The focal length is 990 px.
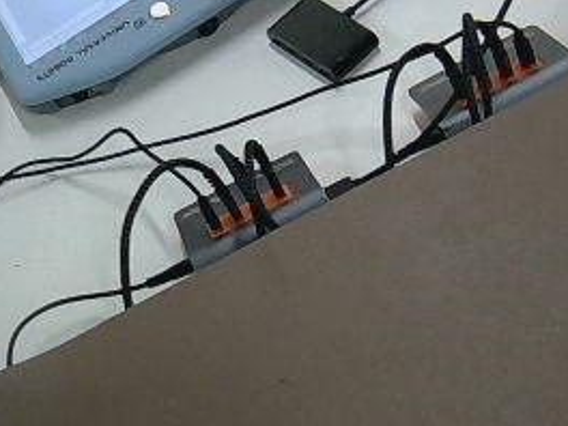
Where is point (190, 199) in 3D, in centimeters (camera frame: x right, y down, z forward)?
(-6.4, -0.9, 67.8)

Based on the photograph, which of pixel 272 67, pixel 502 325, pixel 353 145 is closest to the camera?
pixel 502 325

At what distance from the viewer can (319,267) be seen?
1.640 ft

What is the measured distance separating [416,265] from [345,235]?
0.134ft

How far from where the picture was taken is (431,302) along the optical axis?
0.475m

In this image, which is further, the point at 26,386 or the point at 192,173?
the point at 192,173

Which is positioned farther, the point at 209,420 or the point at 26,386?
the point at 26,386

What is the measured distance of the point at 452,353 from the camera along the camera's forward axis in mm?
458

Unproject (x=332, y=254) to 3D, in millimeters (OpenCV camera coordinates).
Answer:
(24, 21, 503)

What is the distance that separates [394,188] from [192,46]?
0.295 m

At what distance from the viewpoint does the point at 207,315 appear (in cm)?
50.1

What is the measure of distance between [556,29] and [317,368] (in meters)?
0.327

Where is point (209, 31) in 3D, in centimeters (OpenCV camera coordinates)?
(-5.6, -13.6, 75.4)

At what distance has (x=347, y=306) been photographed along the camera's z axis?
1.591 ft

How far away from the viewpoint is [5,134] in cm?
75.7

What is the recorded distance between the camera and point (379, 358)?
46.6 centimetres

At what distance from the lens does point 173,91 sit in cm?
73.7

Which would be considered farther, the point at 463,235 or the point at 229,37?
the point at 229,37

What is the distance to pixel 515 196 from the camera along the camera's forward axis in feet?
1.623

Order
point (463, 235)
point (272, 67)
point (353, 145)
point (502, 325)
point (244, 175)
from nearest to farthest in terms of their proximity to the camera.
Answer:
1. point (502, 325)
2. point (463, 235)
3. point (244, 175)
4. point (353, 145)
5. point (272, 67)

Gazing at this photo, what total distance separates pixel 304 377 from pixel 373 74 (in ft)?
0.789

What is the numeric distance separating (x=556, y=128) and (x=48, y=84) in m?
0.384

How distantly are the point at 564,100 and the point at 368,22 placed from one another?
0.772 feet
